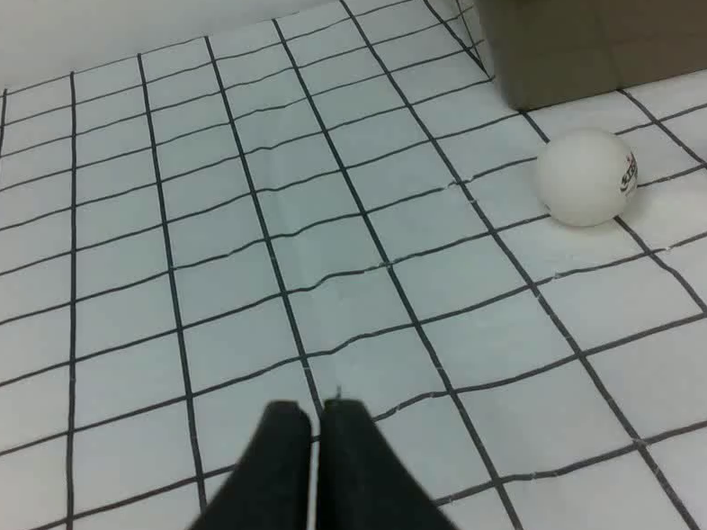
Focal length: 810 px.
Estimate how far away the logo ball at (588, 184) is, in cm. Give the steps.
Physical span ≈ 3.9 cm
Edges: (578, 130), (596, 225)
Span in pixels = √((596 - 578)² + (225 - 130)²) = 97 px
Distance = focal length · physical span / span in pixels = 810 · 3.9 / 97 = 32.6 cm
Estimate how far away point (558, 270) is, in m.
0.324
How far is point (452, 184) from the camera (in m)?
0.377
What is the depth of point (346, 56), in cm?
49.1
